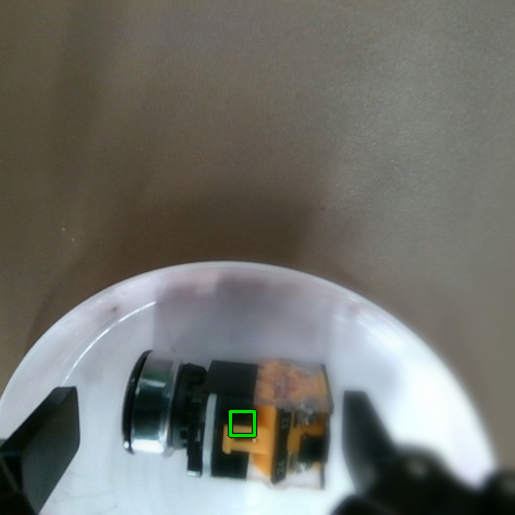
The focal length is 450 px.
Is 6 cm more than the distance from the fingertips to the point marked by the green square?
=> yes
